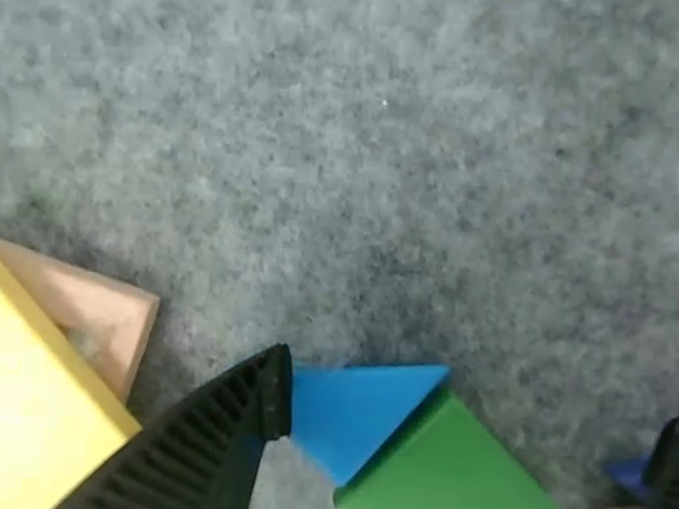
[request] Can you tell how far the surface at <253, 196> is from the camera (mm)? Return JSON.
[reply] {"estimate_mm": 125}
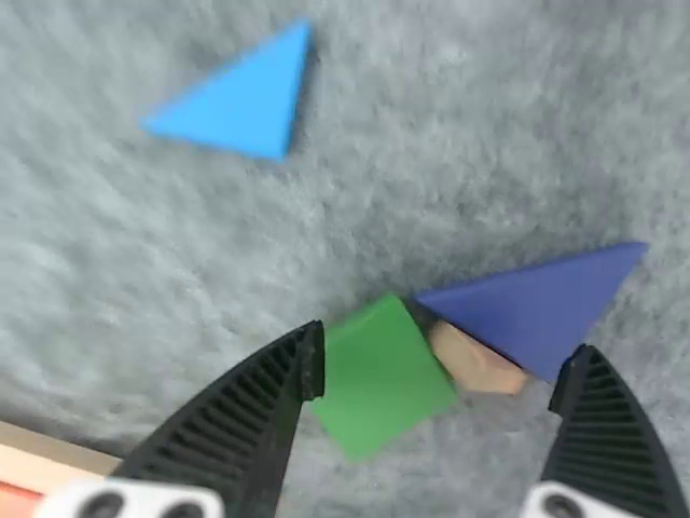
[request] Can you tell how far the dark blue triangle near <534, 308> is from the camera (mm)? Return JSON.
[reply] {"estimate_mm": 137}
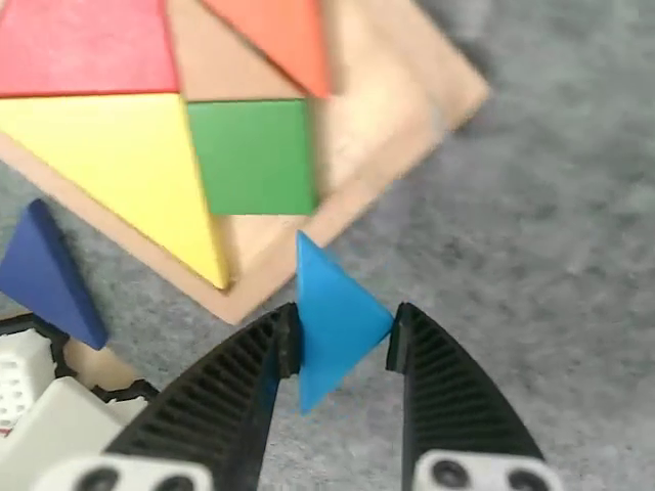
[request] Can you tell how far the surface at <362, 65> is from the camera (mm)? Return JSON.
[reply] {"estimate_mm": 134}
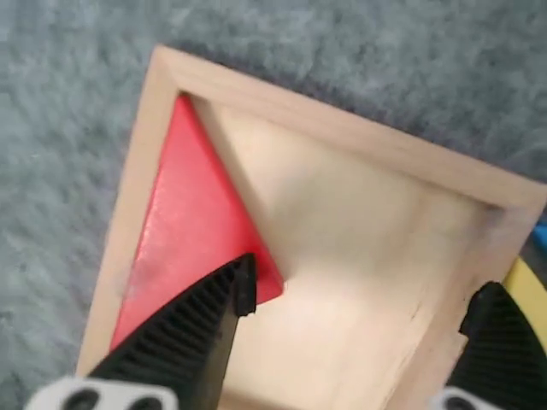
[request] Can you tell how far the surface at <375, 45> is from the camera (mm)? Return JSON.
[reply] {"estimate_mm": 113}
